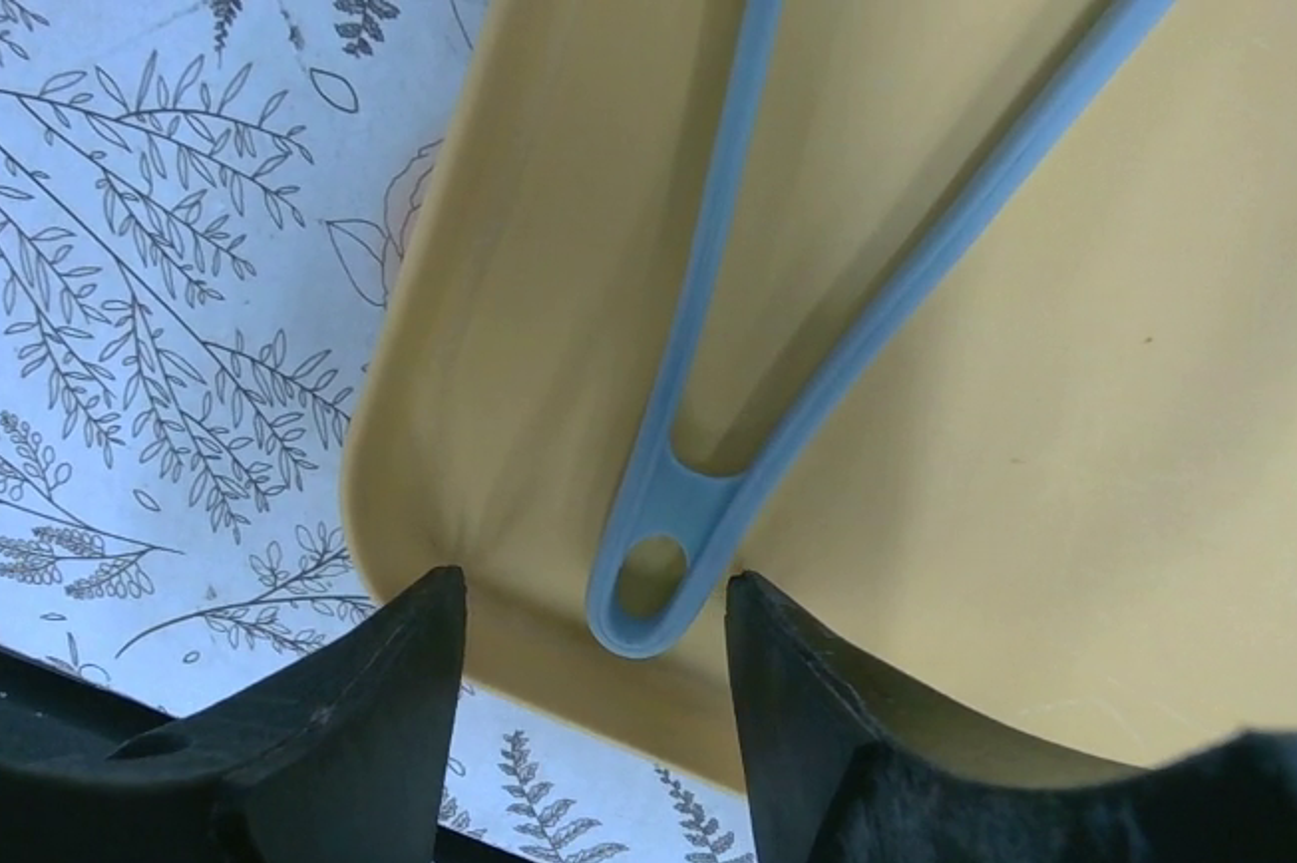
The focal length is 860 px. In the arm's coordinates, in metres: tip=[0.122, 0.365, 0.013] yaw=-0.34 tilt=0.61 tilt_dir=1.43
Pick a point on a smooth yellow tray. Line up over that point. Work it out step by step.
Smooth yellow tray: pixel (1138, 398)
Going straight down, the gripper lands at: (599, 580)
Error right in the image ~ 0.088 m
Error up in the image ~ 0.034 m
Image right, in the arm's axes = (cos(yaw), sin(yaw)) = (cos(-0.34), sin(-0.34)) = (0.943, -0.333)
Image up, in the arm's axes = (-sin(yaw), cos(yaw)) = (0.333, 0.943)
Move = error right * image right + error up * image up = 0.088 * (0.943, -0.333) + 0.034 * (0.333, 0.943) = (0.094, 0.003) m
Target = tip + move = (0.122, 0.365) + (0.094, 0.003) = (0.216, 0.368) m
Length of the move = sqrt(0.094**2 + 0.003**2) = 0.094 m
Lined up already (within 0.02 m)? 0.094 >= 0.02, so no
